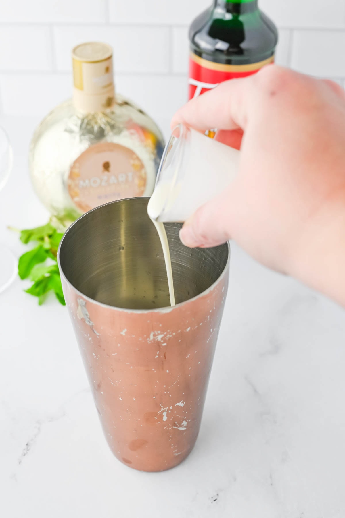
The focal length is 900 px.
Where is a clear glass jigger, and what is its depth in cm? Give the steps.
Pixel: (191, 174)
Opposite edges: (155, 219), (217, 141)
Span in the image = √((217 - 155)² + (219 - 141)²) = 100 px
True span ≈ 5.7 cm
Distance from the camera = focal length × true span / span in the image = 900 × 5.7 / 100 = 51.3 cm
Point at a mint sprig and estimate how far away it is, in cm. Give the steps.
Pixel: (42, 262)
Opposite edges: (38, 227), (44, 300)
Span in the image = √((44 - 38)² + (300 - 227)²) = 73 px
True span ≈ 5.9 cm
Distance from the camera = focal length × true span / span in the image = 900 × 5.9 / 73 = 72.7 cm
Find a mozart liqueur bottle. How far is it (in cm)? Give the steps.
Pixel: (93, 142)
Opposite edges: (65, 226), (110, 47)
Span in the image = √((110 - 65)² + (226 - 47)²) = 185 px
True span ≈ 14.8 cm
Distance from the camera = focal length × true span / span in the image = 900 × 14.8 / 185 = 72.0 cm
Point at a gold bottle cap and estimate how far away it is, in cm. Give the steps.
Pixel: (93, 77)
Opposite edges: (92, 42), (94, 111)
Span in the image = √((94 - 92)² + (111 - 42)²) = 69 px
True span ≈ 5.4 cm
Distance from the camera = focal length × true span / span in the image = 900 × 5.4 / 69 = 70.4 cm
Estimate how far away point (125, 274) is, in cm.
61.3
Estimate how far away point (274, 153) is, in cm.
47.6
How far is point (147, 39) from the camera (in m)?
0.838
